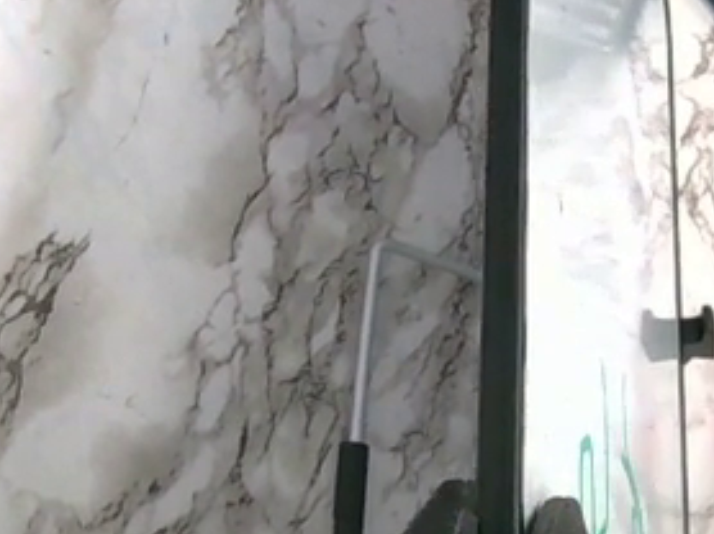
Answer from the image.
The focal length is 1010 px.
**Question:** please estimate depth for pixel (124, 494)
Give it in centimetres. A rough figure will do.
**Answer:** 30 centimetres

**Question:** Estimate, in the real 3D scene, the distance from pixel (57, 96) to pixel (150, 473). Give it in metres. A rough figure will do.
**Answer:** 0.12 metres

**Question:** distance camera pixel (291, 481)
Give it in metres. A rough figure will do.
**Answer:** 0.33 metres

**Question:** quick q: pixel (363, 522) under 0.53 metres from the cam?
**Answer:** yes

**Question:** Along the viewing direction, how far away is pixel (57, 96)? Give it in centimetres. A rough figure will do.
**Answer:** 34 centimetres

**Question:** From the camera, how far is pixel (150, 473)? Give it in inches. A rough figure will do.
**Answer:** 12 inches

